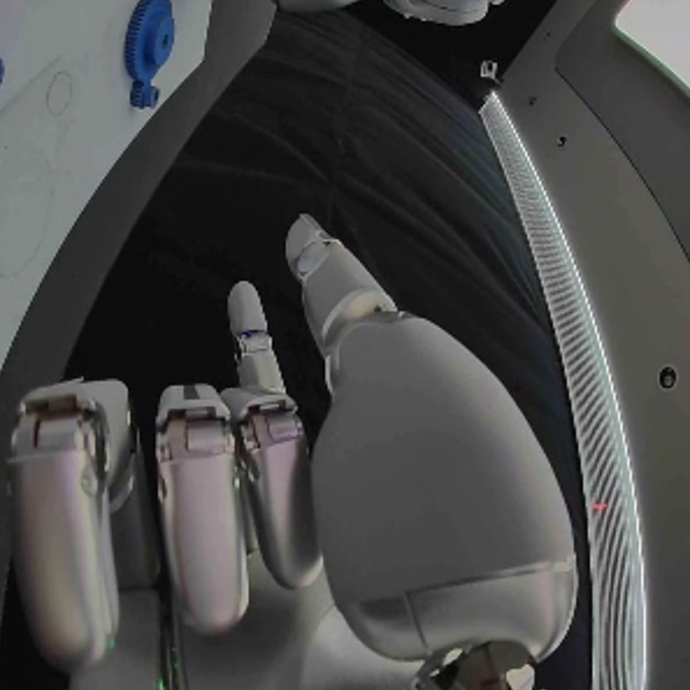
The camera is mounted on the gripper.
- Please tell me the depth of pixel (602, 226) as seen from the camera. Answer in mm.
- 1255 millimeters
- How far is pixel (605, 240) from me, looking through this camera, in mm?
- 1234 millimeters
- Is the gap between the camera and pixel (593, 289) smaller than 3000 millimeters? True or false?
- True
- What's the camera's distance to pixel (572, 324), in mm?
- 1324 millimeters
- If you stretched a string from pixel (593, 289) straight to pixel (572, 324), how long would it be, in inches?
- 6.9 inches
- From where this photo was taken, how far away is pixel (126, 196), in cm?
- 27.4 centimeters
